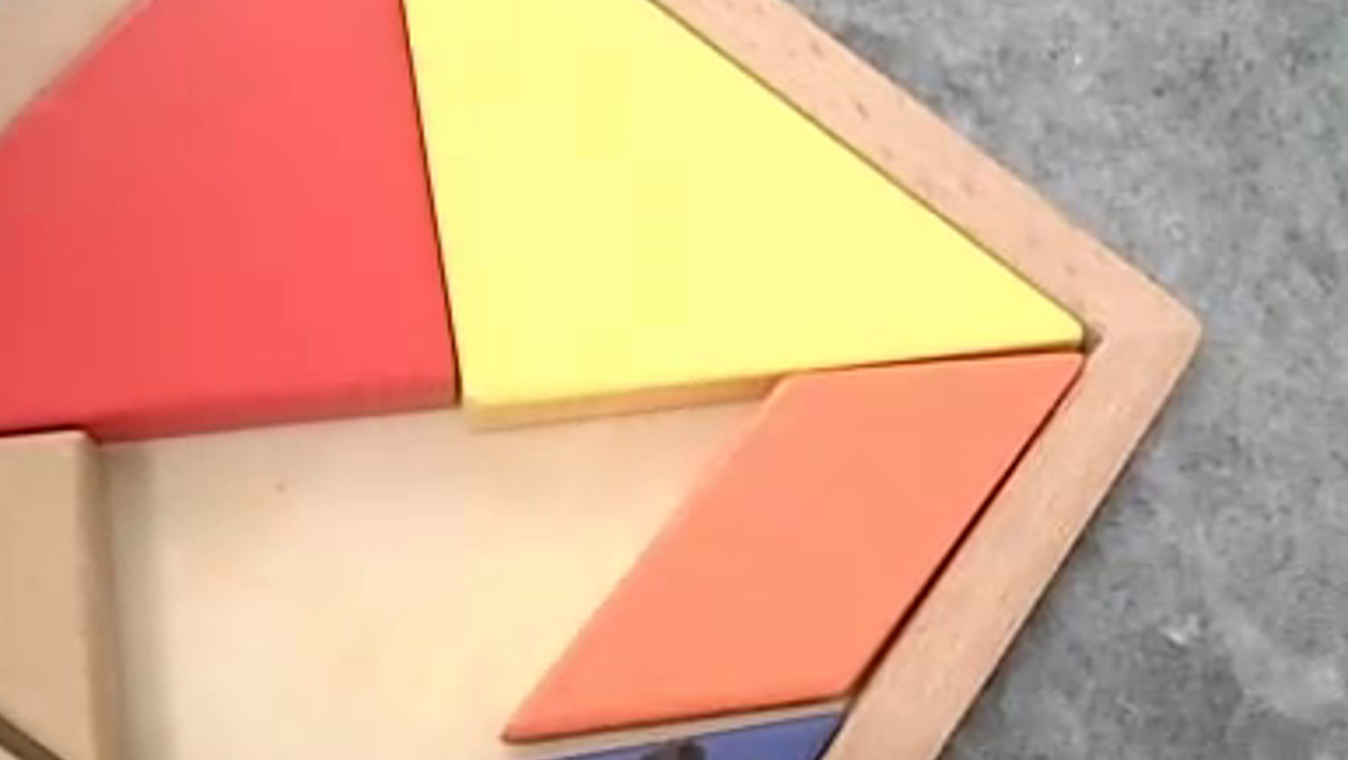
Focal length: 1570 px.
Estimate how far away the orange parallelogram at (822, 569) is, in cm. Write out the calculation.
True size ≈ 2.6 cm
Edges: (702, 476), (899, 628)
Size in pixels = √((899 − 702)² + (628 − 476)²) = 249 px
Distance from the camera = focal length × true size ÷ size in pixels = 1570 × 2.6 ÷ 249 = 16.4 cm
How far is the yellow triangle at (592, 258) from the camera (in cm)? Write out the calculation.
True size ≈ 4.9 cm
Edges: (475, 415), (738, 65)
Size in pixels = √((738 − 475)² + (415 − 65)²) = 438 px
Distance from the camera = focal length × true size ÷ size in pixels = 1570 × 4.9 ÷ 438 = 17.6 cm
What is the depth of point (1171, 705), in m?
0.18
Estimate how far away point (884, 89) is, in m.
0.18
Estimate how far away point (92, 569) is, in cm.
15.0
